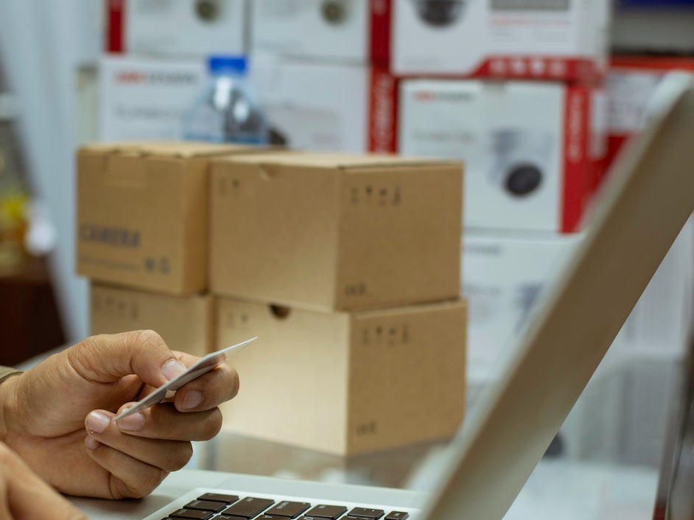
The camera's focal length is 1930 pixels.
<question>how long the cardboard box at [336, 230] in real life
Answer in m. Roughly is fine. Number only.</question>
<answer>0.2</answer>
